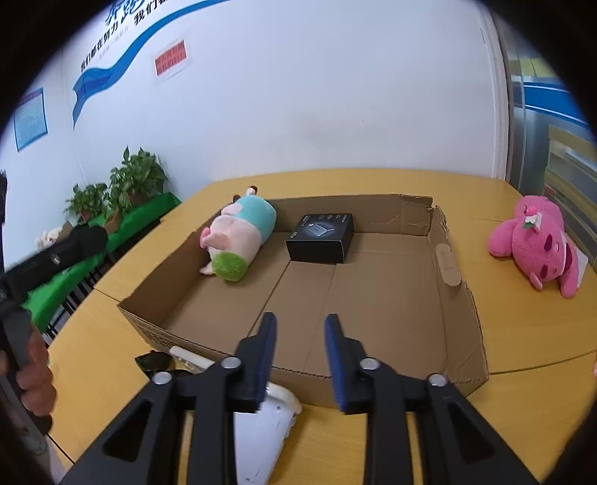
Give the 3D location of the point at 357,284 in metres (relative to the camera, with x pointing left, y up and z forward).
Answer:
(-0.086, -0.040, 0.338)

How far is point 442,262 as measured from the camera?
0.248 m

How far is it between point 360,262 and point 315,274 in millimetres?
81

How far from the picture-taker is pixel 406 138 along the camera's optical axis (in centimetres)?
71.1

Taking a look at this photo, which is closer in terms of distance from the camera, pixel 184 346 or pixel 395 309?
pixel 184 346

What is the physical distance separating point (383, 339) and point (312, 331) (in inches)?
3.58

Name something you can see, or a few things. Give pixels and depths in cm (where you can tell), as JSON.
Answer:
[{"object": "cardboard box", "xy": [461, 321], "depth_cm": 19.6}, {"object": "yellow counter", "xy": [522, 328]}, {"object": "pink plush toy", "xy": [537, 243]}]

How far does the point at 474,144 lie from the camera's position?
2.019ft

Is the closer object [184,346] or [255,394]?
[255,394]

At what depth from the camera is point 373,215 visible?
1.387 ft

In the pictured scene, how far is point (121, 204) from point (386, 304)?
1.420 meters

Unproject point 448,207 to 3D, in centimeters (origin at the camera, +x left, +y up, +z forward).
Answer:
(-39.1, 13.3, 50.3)

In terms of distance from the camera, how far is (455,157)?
0.682 meters

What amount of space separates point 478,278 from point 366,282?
20.1cm

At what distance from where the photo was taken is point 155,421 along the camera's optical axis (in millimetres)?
42

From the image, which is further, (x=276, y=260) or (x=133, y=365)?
(x=276, y=260)

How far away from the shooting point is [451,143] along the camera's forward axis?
65.6 centimetres

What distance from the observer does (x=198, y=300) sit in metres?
0.367
